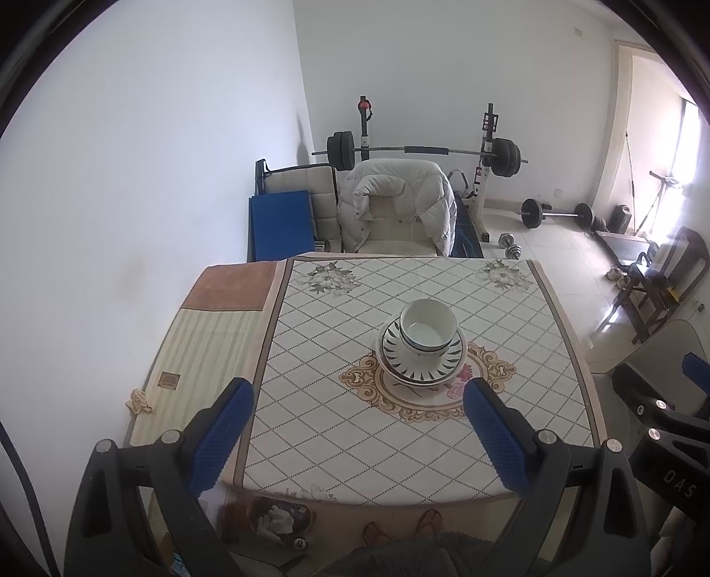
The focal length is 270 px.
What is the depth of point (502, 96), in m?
1.552
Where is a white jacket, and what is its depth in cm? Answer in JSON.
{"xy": [420, 191], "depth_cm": 117.1}
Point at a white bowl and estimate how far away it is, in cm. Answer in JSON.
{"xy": [427, 323], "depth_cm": 57.3}
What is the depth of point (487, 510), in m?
0.810
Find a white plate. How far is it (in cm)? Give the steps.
Location: (410, 367)
Edges: (375, 345), (464, 362)
Apparent size = √((464 − 375)² + (362 − 345)²) = 91 px
True size ≈ 19.6 cm
Distance = focal length × true size ÷ apparent size = 270 × 19.6 ÷ 91 = 58.2 cm
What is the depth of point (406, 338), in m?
0.505
